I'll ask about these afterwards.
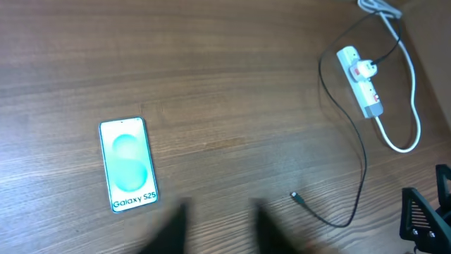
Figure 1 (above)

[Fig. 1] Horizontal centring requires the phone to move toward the right.
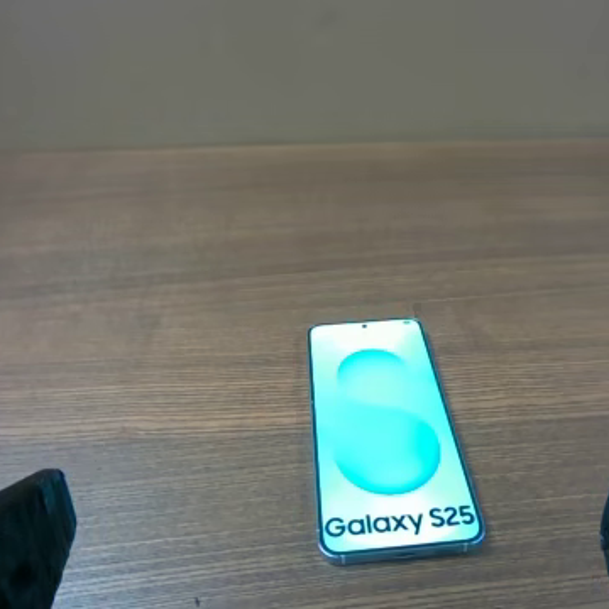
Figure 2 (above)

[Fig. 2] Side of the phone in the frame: right.
